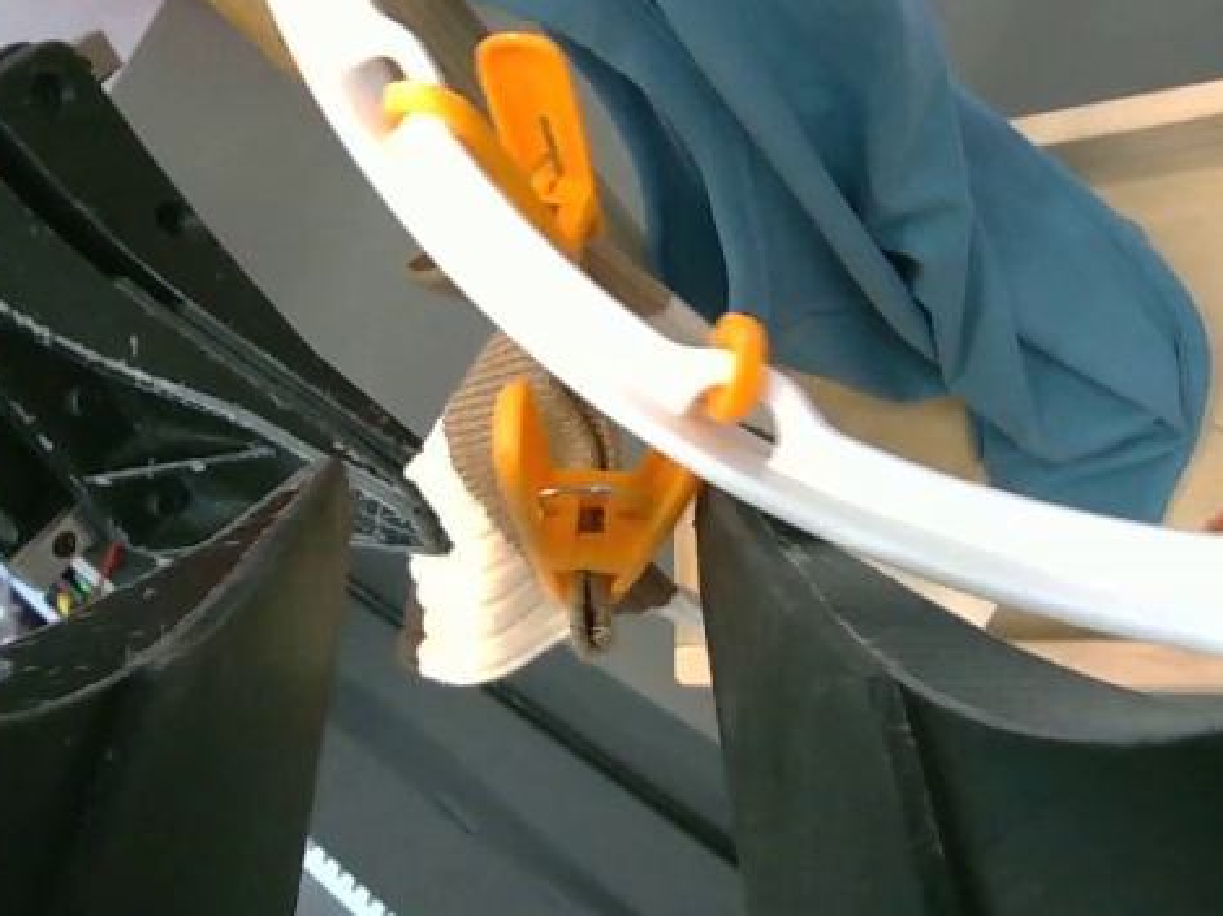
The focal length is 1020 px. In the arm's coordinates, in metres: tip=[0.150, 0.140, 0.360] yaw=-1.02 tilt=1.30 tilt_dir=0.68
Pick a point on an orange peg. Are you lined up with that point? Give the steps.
Orange peg: at (594, 526)
Going straight down, the gripper lands at: (527, 482)
Gap right in the image ≈ 0.006 m
Gap up in the image ≈ -0.005 m
Image right, in the arm's axes = (cos(yaw), sin(yaw)) = (cos(-1.02), sin(-1.02)) = (0.523, -0.852)
Image up, in the arm's axes = (-sin(yaw), cos(yaw)) = (0.852, 0.523)
Move = gap right × image right + gap up × image up = 0.006 × (0.523, -0.852) + (-0.005) × (0.852, 0.523) = (-0.001, -0.008) m
Target = tip + move = (0.150, 0.140) + (-0.001, -0.008) = (0.149, 0.132) m
Length of the move = √((-0.001)² + (-0.008)²) = 0.008 m
Lined up (within 0.02 m)? 0.008 < 0.02, so yes
